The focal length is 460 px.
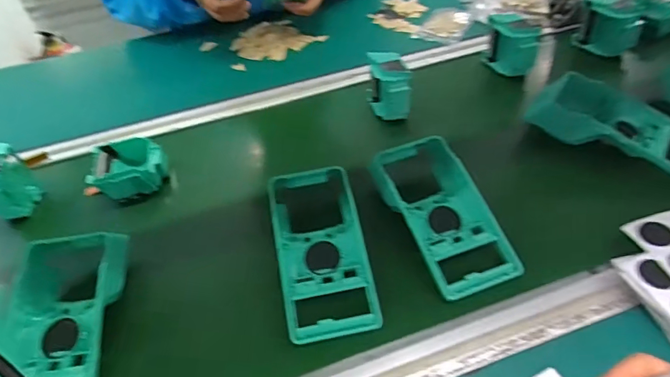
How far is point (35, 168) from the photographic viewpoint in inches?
22.91

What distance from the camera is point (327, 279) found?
1.417ft

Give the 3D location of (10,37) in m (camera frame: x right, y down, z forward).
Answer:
(-1.027, -0.477, 1.459)

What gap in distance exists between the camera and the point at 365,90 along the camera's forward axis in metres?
0.668

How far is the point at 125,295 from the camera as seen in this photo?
44.9 centimetres

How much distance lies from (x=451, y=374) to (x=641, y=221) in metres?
0.240

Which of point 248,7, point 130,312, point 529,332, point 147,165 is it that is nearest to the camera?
point 529,332

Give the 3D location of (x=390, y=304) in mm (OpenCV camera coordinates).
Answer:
(54, 111, 443)

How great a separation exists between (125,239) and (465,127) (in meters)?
0.505

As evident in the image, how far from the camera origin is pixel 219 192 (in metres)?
0.567

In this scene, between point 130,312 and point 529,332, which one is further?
point 130,312

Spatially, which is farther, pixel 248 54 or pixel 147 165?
pixel 248 54

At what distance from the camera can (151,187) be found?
56.0cm

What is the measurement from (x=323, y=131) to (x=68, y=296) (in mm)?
355

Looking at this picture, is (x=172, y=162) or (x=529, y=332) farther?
(x=172, y=162)

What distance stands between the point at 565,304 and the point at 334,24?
2.061ft

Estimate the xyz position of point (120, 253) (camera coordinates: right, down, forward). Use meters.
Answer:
(-0.214, 0.065, 0.461)

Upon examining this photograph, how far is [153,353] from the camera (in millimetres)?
415

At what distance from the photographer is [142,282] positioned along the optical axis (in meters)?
0.455

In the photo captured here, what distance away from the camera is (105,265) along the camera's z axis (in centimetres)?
42.5

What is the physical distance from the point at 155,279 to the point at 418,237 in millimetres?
262

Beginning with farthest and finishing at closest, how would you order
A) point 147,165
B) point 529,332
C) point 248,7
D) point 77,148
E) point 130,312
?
point 248,7 > point 77,148 > point 147,165 > point 130,312 > point 529,332

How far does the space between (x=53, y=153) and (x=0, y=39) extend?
1123mm
